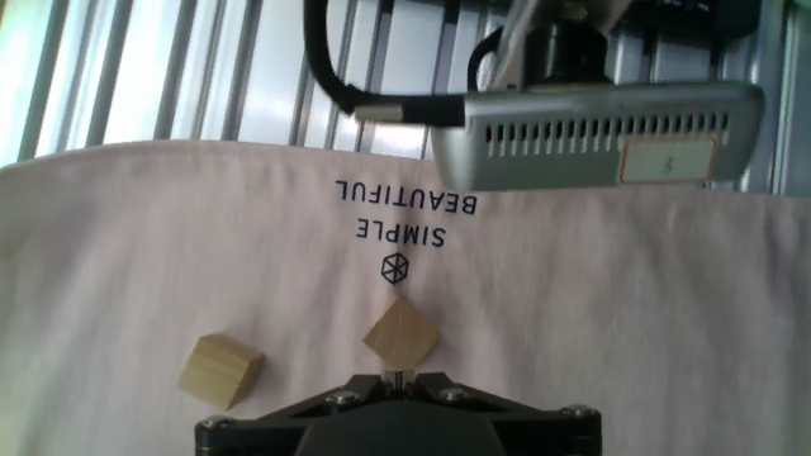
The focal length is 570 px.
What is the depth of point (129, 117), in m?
0.347
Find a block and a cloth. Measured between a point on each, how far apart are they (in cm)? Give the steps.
Block: pixel (223, 362), depth ≈ 30.1 cm
Cloth: pixel (612, 299), depth ≈ 32.5 cm
Difference in the image plane ≈ 21.5 cm
Depth difference = 32.5 - 30.1 = 2.4 cm
Distance = √(difference in the image plane² + depth difference²) = √(21.5² + 2.4²) = 21.6 cm
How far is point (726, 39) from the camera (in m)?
0.340
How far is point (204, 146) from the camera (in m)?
0.330
